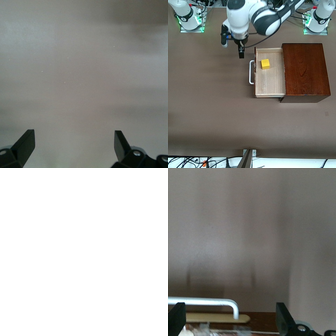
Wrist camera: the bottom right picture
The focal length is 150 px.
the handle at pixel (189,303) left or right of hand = left
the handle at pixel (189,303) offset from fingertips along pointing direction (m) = 0.100
